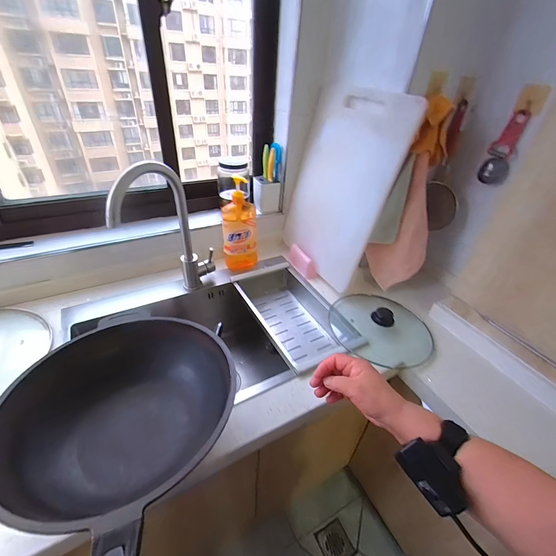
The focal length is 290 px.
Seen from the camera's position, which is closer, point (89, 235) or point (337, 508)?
point (89, 235)

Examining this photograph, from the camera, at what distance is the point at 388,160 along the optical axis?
66.8 centimetres

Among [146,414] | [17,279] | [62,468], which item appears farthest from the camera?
[17,279]

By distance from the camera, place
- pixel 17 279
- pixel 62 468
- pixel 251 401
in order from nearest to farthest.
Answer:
pixel 62 468, pixel 251 401, pixel 17 279

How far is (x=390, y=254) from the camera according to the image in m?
0.781

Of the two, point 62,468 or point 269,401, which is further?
point 269,401

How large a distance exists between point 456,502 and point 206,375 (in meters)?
0.386

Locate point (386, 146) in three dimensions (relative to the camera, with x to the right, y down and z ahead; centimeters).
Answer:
(24.7, -29.9, 66.8)

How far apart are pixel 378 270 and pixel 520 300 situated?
0.321m

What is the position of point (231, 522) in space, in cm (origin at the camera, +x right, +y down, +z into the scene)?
(-15.3, 81.2, 97.1)

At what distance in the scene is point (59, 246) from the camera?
2.536 feet

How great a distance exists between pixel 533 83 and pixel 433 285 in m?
0.541

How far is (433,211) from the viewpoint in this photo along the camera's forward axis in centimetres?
83.7

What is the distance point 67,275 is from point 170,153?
438 millimetres

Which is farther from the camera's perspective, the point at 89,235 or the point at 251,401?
the point at 89,235

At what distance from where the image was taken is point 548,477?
30.1 cm

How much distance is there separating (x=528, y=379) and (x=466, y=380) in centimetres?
11.8

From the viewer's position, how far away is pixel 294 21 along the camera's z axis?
72.5 centimetres

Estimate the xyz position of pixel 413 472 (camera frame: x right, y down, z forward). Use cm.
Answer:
(14.5, 20.8, 31.3)

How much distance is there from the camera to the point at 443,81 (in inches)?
27.56

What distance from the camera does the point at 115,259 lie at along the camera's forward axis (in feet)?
2.739

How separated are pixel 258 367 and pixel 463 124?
871 millimetres

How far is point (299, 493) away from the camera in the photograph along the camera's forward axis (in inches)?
42.03
